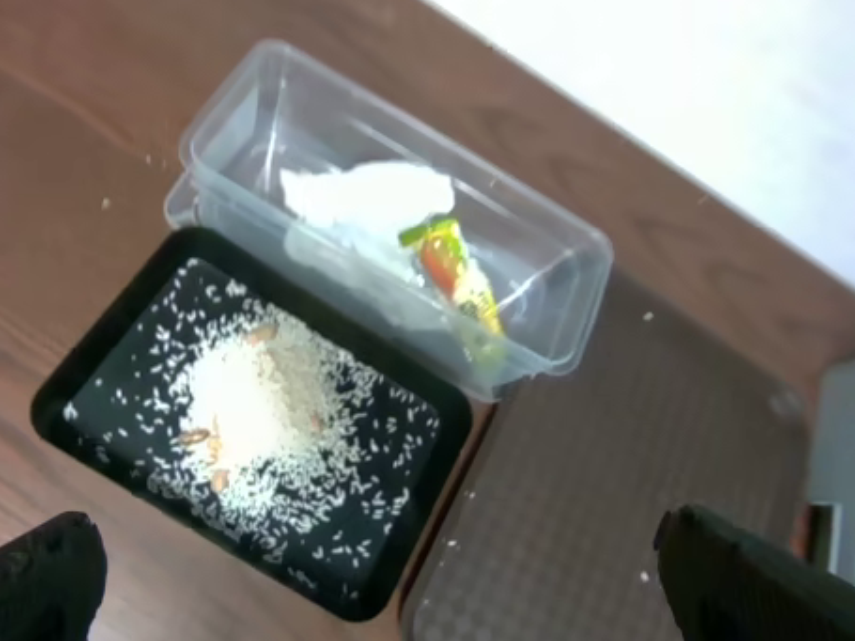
How much farther forward along the approach axis is the black tray @ (354,587) than the fingertips in m?
Approx. 0.24m

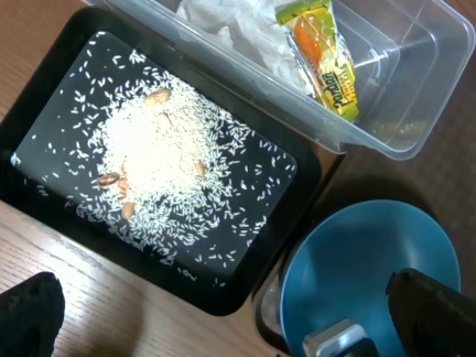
How much farther forward along the approach axis is the black tray @ (216,299) than the fingertips in m?
Approx. 0.20m

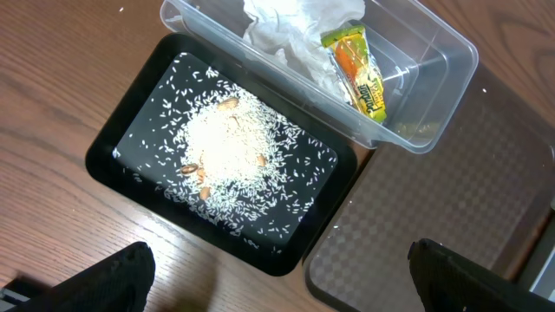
How much farther forward along the approach axis is the black tray @ (276,256) than the fingertips in m?
Approx. 0.21m

